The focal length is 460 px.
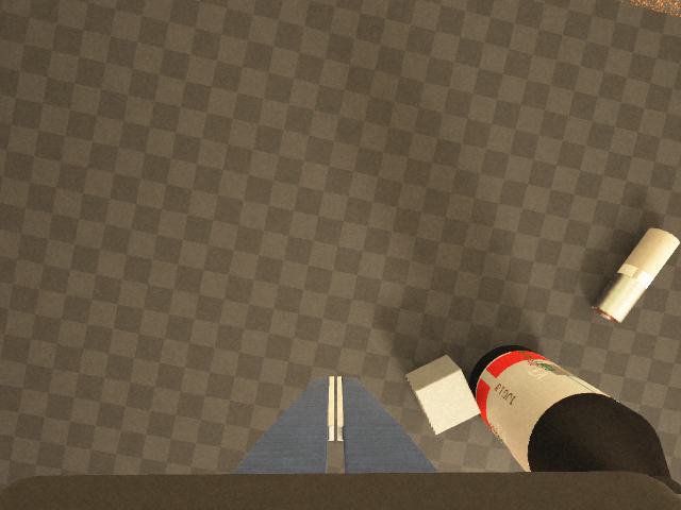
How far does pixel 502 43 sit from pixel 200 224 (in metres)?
0.25

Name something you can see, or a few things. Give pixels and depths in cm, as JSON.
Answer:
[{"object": "battery", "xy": [635, 274], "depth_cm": 32.2}, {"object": "bottle", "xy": [562, 419], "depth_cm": 23.2}, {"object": "block", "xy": [443, 393], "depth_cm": 30.5}]

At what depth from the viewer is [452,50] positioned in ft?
1.06

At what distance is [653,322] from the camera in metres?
0.34

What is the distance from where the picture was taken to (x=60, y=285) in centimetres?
31.9

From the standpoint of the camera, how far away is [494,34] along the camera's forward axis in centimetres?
32.3

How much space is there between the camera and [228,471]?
335 mm

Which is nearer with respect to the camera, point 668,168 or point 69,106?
point 69,106

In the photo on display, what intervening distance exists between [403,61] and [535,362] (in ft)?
0.73

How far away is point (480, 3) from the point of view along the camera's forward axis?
1.053 feet

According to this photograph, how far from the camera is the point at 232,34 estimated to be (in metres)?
0.31

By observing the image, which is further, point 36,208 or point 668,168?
point 668,168

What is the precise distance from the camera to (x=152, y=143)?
0.32 metres

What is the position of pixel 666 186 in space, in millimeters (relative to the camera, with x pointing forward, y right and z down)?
(338, 239, -50)

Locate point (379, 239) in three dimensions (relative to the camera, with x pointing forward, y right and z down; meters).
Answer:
(0.329, 0.028, -0.011)

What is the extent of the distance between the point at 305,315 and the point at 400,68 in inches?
7.30

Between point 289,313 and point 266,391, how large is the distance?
59mm

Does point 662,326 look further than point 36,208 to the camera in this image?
Yes
